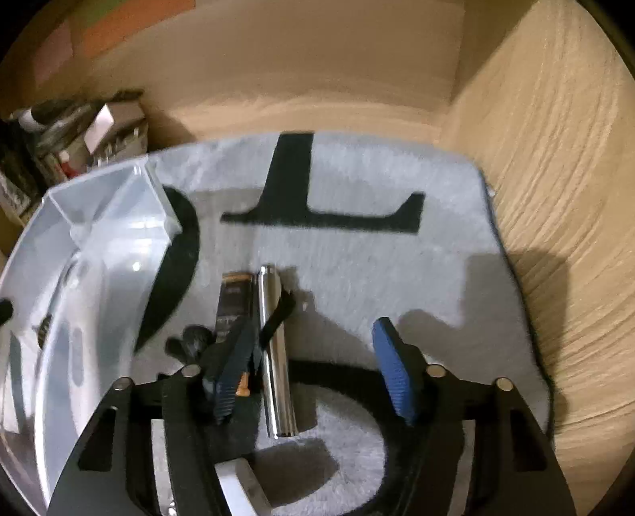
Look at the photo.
| point <355, 427> z-depth | 0.107 meters. |
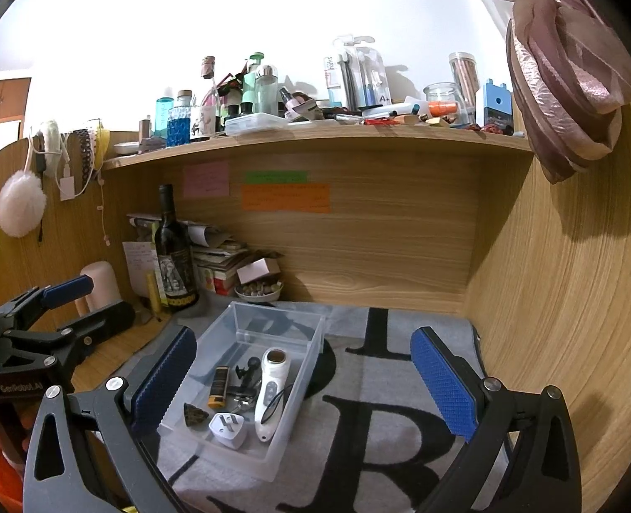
| point <506, 274> z-depth | 0.315 meters. |
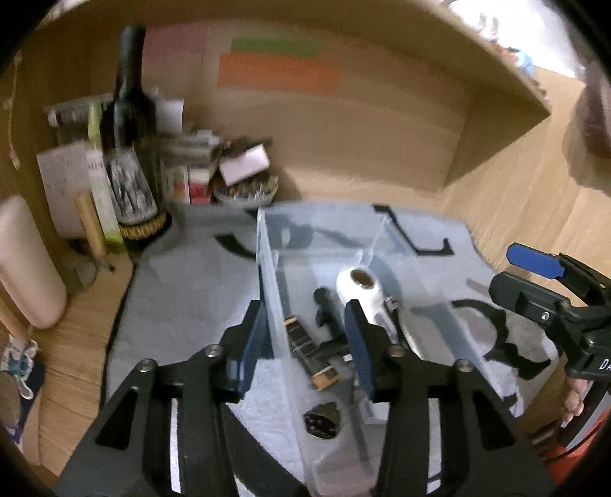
| point <417, 67> z-depth | 0.314 meters. |
